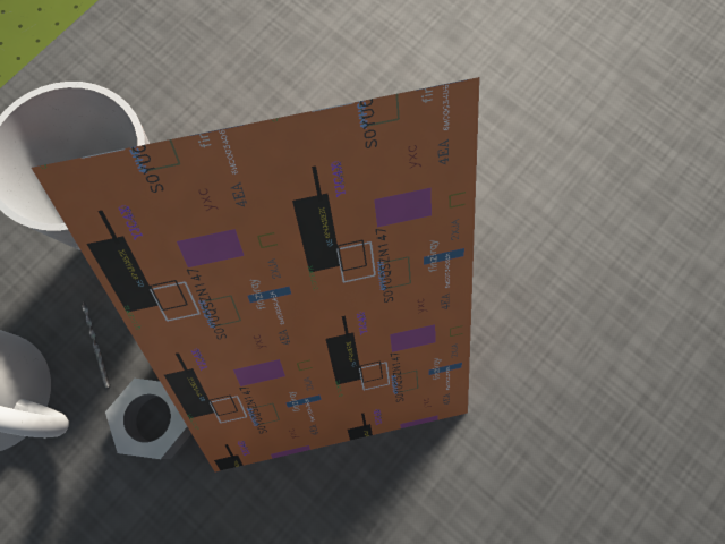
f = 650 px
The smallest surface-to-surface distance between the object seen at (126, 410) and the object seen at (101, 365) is 13 mm.
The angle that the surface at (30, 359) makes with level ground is 90 deg.
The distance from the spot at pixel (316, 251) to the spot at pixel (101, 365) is 182 mm.
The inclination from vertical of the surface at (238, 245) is 28 deg.
